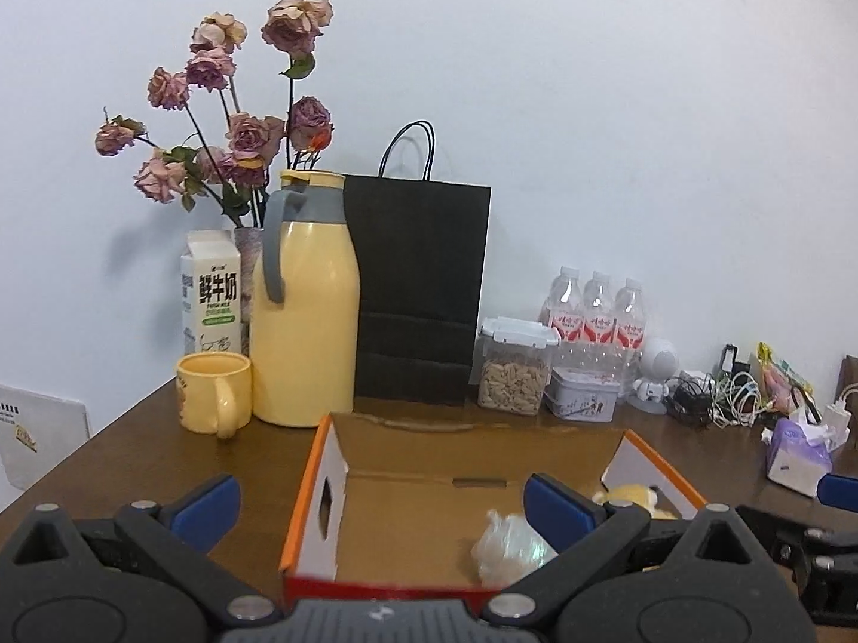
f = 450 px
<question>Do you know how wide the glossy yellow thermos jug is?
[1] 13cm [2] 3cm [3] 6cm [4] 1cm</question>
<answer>[1]</answer>
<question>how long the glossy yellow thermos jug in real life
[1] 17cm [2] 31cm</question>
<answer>[2]</answer>
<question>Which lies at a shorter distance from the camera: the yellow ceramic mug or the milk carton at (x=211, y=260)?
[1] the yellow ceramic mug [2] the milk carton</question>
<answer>[1]</answer>
